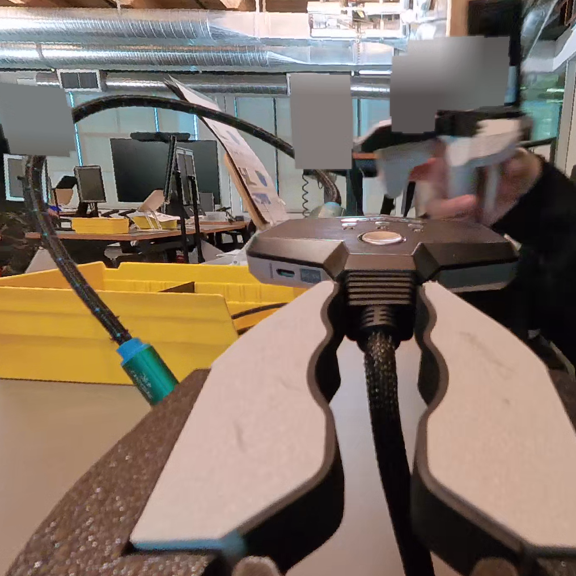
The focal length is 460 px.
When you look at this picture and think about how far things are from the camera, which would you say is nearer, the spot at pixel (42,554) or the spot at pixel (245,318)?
The spot at pixel (42,554).
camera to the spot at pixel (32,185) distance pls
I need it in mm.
~223 mm.
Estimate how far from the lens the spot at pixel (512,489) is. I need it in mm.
~61 mm.
